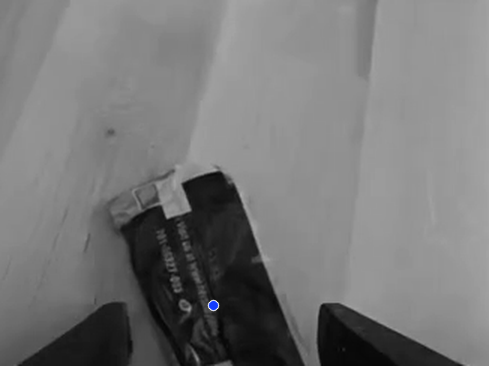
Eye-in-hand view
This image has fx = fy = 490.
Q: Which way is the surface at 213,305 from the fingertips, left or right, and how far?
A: 0.5 centimetres left
